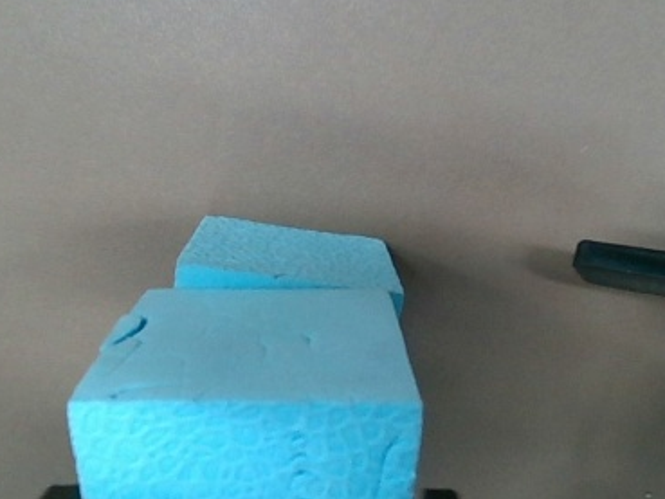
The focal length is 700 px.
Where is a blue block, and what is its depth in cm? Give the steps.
Pixel: (245, 422)
Opposite edges: (81, 482), (413, 482)
Size in pixels = 413 − 81 = 332 px
Actual size ≈ 5.6 cm
Depth = focal length × actual size ÷ size in pixels = 700 × 5.6 ÷ 332 = 11.8 cm
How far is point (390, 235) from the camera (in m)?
0.232
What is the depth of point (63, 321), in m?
0.238
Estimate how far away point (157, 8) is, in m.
0.213
